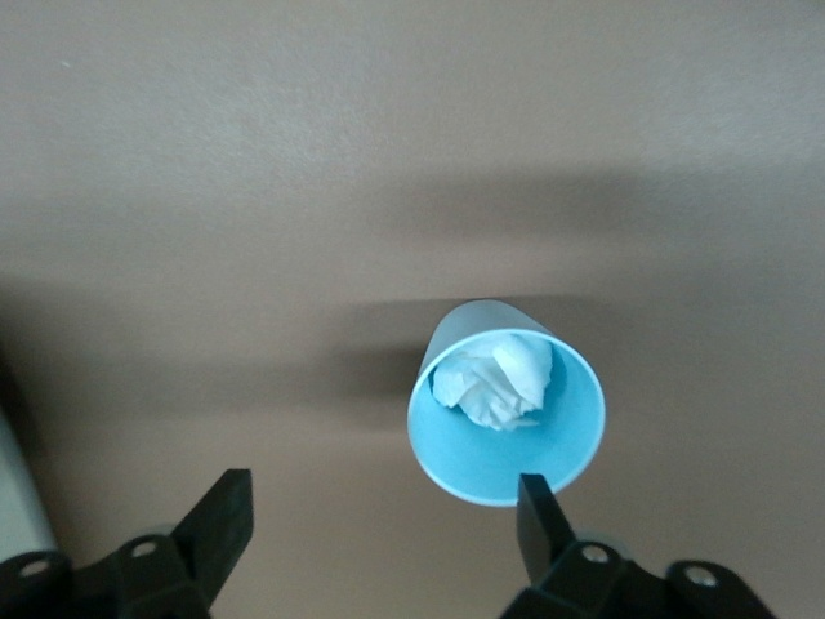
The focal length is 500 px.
Sideways, where's the bright sky-blue plastic cup compared to the fingertips?
A) right by 3.7 centimetres B) left by 3.7 centimetres
Answer:
A) right by 3.7 centimetres
Please estimate how far the bright sky-blue plastic cup lies ahead of the gripper tips along its pointing axis.
A) 3.1 centimetres B) 1.5 centimetres C) 6.5 centimetres
Answer:
C) 6.5 centimetres
